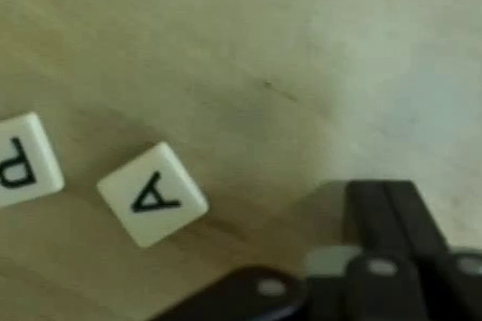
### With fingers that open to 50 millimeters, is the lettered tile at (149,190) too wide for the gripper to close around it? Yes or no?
no

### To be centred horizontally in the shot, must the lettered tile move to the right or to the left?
right

